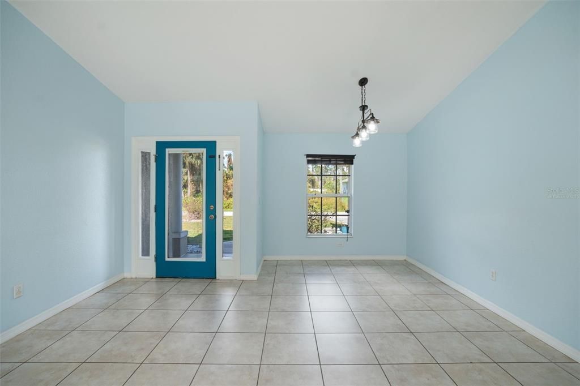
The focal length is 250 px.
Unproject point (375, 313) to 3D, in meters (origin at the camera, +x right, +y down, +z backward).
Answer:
(0.93, 1.32, -2.78)

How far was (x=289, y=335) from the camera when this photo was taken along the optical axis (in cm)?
233

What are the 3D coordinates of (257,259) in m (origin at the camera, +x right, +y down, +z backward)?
(-0.52, 1.09, -4.17)

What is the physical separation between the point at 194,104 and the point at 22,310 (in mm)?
3046

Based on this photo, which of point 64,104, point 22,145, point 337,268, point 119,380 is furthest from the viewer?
point 337,268

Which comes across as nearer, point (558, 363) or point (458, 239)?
point (558, 363)

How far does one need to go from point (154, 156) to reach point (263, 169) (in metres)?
1.90

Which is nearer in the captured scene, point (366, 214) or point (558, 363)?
point (558, 363)

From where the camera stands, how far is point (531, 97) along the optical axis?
98.0 inches

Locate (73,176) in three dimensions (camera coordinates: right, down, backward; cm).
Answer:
(-252, -19, -297)

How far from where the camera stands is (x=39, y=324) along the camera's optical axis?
2494 millimetres

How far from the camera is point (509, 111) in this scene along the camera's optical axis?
2.74m

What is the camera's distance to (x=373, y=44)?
282cm

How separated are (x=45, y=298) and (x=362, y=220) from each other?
15.5 feet

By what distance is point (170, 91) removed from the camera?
142 inches

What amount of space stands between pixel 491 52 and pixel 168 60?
376 cm

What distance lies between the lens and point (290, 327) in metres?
2.47

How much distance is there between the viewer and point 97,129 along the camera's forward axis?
3.34m

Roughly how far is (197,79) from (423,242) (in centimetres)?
444

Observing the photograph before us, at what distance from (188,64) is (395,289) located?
4.00 meters

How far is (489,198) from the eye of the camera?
3008 millimetres

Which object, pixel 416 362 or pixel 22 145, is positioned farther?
pixel 22 145

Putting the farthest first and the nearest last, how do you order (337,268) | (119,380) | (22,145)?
1. (337,268)
2. (22,145)
3. (119,380)
